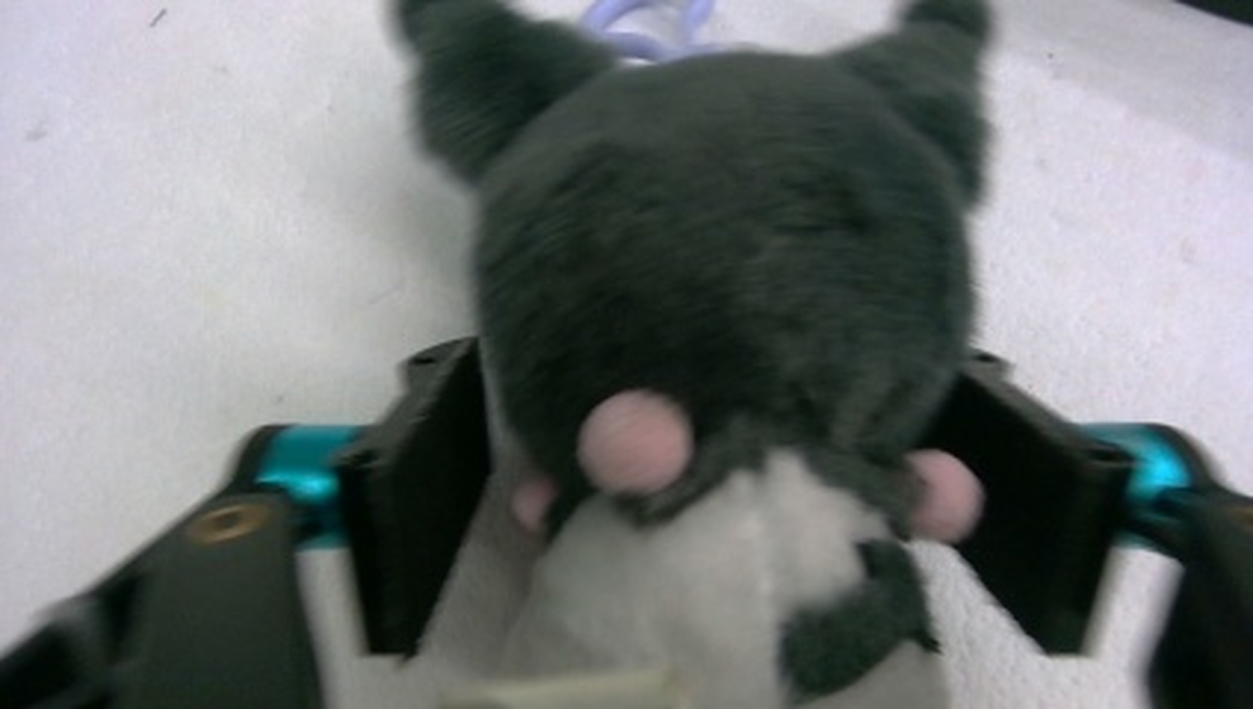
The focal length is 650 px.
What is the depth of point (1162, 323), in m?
0.117
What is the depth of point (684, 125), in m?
0.066
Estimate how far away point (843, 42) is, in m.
0.132
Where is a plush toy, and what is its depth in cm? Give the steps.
Pixel: (728, 196)
Endpoints: (486, 354), (964, 354)
Size in pixels = 964 - 486 = 478 px
Real size: about 5.0 cm
Depth = focal length * real size / size in pixels = 650 * 5.0 / 478 = 6.8 cm
